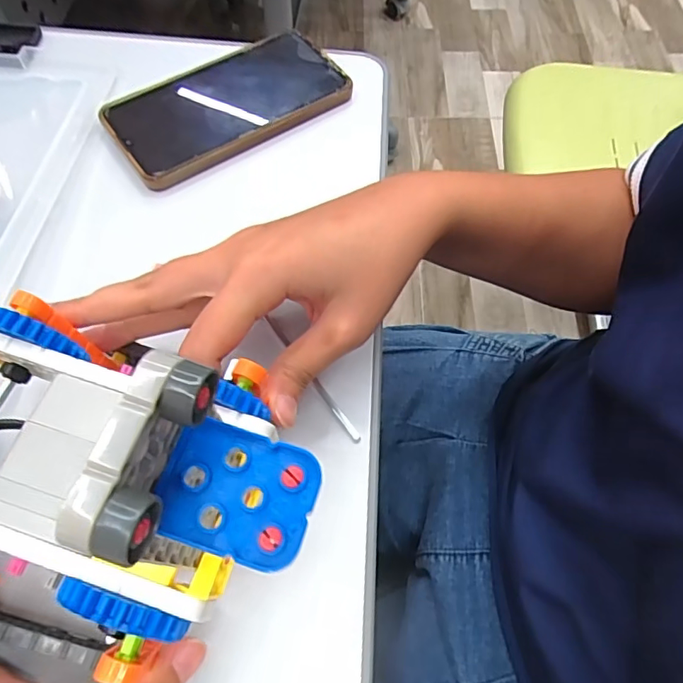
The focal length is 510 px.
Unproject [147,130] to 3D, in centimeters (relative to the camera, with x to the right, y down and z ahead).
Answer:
(-12.1, -13.2, 32.0)

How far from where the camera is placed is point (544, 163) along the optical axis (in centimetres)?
77.0

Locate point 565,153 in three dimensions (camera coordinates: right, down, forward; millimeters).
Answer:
(334, -279, 763)

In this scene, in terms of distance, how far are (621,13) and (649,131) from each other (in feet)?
2.815

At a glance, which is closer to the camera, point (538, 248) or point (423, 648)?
point (538, 248)

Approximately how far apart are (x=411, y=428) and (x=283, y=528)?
1.093ft

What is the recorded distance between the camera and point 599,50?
1.278 metres

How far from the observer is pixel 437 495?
391 millimetres

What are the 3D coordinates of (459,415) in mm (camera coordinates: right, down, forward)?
(97, 61, 421)

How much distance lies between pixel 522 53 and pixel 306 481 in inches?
57.63

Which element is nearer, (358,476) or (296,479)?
(296,479)

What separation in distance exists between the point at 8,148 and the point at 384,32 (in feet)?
4.093

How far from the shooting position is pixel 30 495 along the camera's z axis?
162mm

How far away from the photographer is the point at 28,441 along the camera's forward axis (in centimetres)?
16.9

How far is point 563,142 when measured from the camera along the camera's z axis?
2.483 ft

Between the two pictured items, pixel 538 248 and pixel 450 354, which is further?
pixel 450 354

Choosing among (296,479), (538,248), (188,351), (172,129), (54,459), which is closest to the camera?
(296,479)

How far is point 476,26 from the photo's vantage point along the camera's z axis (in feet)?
4.402

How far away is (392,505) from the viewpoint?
0.429 m

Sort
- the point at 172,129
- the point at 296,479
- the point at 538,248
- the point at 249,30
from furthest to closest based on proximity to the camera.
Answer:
1. the point at 249,30
2. the point at 172,129
3. the point at 538,248
4. the point at 296,479

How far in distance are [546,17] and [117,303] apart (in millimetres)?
1531

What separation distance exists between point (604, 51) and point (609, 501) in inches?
55.37

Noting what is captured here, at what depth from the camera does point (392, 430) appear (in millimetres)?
420
